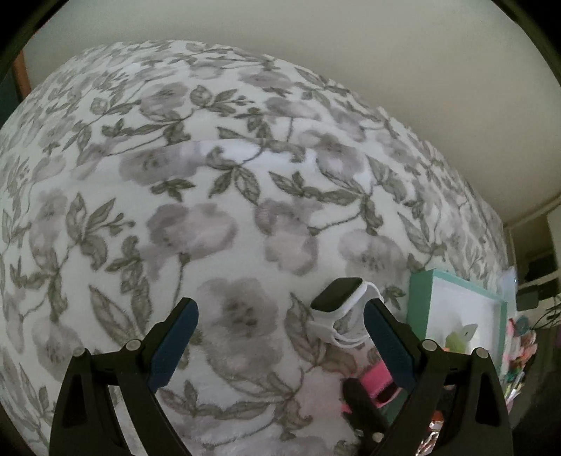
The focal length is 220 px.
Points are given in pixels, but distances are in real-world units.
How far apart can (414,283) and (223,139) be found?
0.224 metres

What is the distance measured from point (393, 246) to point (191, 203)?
0.624 feet

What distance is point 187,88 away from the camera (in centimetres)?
19.8

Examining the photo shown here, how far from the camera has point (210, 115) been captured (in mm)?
190

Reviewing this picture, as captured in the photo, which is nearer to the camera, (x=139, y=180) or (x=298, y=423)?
(x=298, y=423)

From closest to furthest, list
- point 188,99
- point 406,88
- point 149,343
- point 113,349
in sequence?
point 149,343 → point 113,349 → point 188,99 → point 406,88

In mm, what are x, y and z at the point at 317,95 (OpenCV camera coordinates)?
(54, -204, 249)

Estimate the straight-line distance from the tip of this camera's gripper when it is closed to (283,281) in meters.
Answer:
0.026

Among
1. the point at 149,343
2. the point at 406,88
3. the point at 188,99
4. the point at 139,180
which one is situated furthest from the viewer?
the point at 406,88

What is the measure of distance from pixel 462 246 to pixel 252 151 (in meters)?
0.309

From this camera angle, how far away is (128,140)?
6.20 inches

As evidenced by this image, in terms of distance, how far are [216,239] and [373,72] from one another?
373mm

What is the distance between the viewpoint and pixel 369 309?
102 mm

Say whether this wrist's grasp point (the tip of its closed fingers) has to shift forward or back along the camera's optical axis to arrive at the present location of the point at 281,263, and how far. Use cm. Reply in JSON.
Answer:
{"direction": "forward", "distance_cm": 3.0}

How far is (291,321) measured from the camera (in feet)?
0.487

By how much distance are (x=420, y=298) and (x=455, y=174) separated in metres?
0.316

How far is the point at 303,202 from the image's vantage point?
182 mm

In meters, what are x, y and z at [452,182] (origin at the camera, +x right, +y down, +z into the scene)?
(0.315, -0.107, 0.287)

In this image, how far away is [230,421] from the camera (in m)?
0.111

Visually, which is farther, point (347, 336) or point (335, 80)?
point (335, 80)

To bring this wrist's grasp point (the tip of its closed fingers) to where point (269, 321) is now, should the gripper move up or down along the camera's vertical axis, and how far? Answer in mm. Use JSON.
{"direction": "down", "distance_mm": 22}

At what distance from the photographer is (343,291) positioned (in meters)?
0.139

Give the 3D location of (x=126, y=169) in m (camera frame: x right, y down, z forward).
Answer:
(-0.130, -0.061, 0.142)

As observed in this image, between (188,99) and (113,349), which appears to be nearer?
(113,349)

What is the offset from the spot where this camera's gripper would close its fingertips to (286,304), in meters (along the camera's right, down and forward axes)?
(0.006, 0.011, 0.021)

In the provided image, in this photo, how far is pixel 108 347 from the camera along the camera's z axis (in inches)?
4.08

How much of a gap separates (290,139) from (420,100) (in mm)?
298
